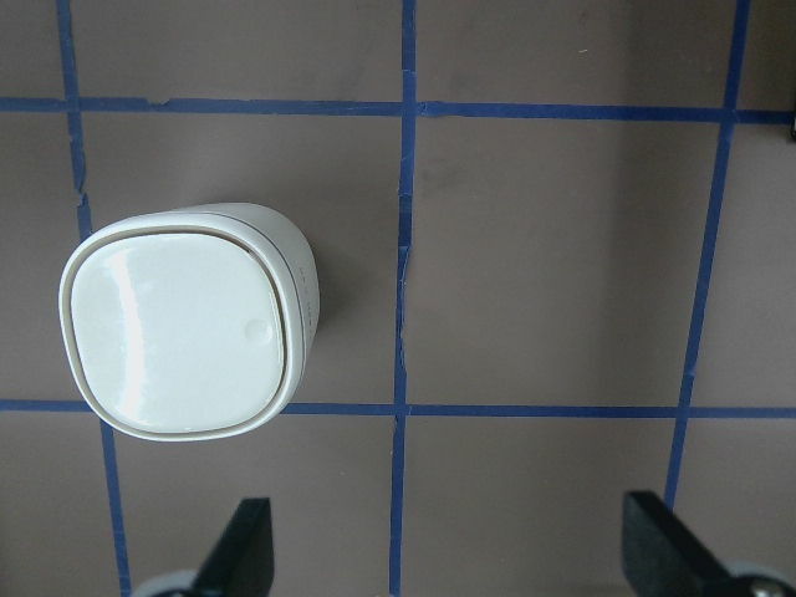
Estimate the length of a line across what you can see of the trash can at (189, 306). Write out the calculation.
True size ≈ 13.2 cm
Edges: (174, 211), (211, 439)
Size in pixels = sqrt((211 - 174)^2 + (439 - 211)^2) = 231 px
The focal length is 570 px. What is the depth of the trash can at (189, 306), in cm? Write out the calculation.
Distance from the camera = focal length * true size / size in pixels = 570 * 13.2 / 231 = 32.6 cm
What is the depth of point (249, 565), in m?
0.123
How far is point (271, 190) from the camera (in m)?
0.435
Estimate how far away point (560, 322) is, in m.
0.465
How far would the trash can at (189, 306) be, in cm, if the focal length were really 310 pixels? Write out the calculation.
Distance from the camera = focal length * true size / size in pixels = 310 * 13.2 / 231 = 17.7 cm
